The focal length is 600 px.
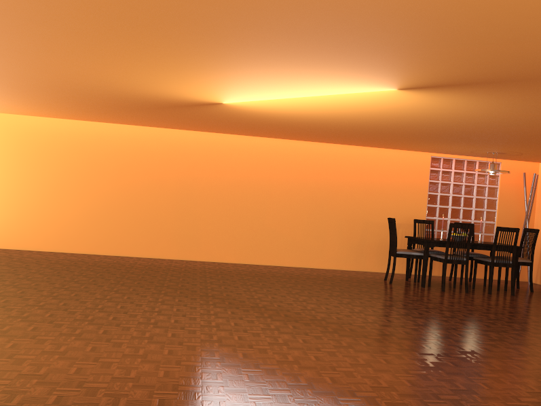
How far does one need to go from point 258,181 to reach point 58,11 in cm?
550

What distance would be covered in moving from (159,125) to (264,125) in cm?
151

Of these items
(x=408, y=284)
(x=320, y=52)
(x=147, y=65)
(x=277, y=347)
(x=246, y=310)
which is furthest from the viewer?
(x=408, y=284)

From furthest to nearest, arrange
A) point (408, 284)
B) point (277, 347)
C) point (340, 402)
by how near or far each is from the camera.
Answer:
point (408, 284), point (277, 347), point (340, 402)

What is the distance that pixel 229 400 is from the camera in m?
2.63

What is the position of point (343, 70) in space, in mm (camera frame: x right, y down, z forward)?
(443, -803, 3678)

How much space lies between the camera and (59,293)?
495cm

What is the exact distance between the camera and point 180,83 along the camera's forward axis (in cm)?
452

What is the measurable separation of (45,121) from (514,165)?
658cm

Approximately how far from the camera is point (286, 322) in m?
4.47

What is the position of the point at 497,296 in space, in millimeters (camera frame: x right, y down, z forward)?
(2611, 1075, 6864)

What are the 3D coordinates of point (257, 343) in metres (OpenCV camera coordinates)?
(-0.08, 0.88, 3.72)

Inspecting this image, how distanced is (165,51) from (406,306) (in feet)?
11.1

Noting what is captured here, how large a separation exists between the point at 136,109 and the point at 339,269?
3768mm

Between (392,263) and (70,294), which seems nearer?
(70,294)

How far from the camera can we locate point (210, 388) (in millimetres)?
2782

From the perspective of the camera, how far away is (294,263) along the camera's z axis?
8381 millimetres

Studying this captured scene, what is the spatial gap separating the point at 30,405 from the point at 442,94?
124 inches

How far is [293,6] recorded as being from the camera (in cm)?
255

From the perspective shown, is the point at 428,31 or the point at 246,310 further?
the point at 246,310

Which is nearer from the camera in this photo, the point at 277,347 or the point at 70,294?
the point at 277,347

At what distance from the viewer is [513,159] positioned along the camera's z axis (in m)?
8.13

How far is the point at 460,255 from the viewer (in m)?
7.18
